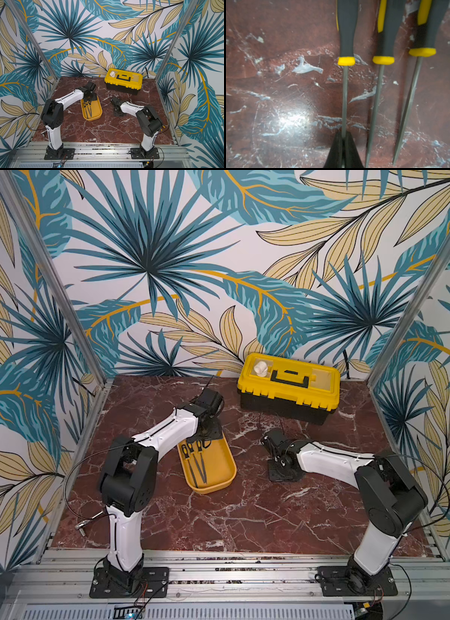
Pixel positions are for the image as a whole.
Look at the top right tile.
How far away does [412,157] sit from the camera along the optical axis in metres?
0.106

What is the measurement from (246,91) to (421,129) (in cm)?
17.8

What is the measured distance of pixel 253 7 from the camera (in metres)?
0.076

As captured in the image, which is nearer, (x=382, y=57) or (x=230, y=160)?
(x=382, y=57)

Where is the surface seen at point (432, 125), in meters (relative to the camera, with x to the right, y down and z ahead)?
(0.104, 0.043, 0.099)

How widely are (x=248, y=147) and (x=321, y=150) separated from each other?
7.2 cm

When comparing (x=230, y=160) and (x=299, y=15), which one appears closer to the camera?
(x=299, y=15)

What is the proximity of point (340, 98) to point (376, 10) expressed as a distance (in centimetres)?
7.9

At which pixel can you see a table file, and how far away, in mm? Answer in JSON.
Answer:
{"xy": [344, 94], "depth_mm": 85}

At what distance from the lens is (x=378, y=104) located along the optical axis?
0.294 feet

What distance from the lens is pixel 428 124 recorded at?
9.9cm

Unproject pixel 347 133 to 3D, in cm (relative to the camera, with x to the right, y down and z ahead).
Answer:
(0.9, 4.3, 8.8)

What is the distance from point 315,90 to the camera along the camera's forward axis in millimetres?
89

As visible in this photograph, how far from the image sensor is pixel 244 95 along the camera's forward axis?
89mm

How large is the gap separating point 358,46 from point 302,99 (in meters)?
0.069

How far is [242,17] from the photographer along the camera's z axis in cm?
7.7

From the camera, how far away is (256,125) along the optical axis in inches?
3.72
